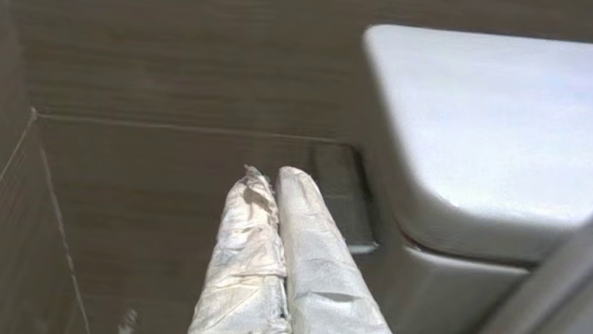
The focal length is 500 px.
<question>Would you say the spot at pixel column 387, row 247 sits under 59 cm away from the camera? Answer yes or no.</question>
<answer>Yes</answer>
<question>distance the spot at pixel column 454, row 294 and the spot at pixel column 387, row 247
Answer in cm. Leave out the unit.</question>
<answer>3.9</answer>
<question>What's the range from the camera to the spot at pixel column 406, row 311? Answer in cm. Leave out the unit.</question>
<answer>26.3</answer>
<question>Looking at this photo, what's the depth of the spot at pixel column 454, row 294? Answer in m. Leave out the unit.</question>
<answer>0.256</answer>
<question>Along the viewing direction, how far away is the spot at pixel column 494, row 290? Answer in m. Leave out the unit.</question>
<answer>0.256</answer>
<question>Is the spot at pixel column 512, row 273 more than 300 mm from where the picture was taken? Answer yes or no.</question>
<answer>No</answer>
